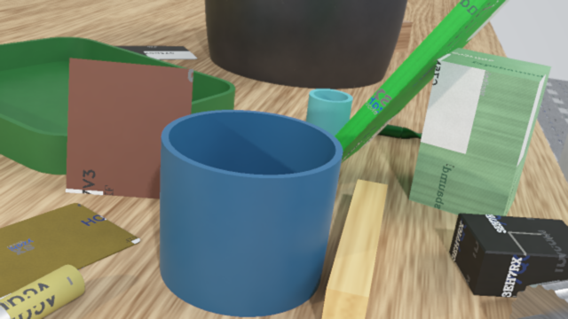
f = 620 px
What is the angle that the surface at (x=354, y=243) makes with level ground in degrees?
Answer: 0
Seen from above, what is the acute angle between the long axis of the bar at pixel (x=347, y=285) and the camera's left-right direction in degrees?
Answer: 77
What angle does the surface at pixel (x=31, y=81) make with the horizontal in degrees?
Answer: 0
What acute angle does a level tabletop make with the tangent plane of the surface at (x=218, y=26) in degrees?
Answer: 83
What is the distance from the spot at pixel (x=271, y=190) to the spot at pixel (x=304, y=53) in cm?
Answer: 35
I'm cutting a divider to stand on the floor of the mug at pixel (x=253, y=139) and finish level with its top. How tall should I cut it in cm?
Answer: 6
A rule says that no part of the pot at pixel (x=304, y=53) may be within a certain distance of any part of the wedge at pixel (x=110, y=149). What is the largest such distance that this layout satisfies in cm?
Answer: 23
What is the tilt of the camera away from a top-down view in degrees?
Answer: 67
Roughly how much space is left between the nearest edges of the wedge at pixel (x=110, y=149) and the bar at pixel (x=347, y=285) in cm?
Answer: 9
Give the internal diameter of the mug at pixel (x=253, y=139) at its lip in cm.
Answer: 7
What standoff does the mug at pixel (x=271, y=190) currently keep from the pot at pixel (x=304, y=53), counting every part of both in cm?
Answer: 24
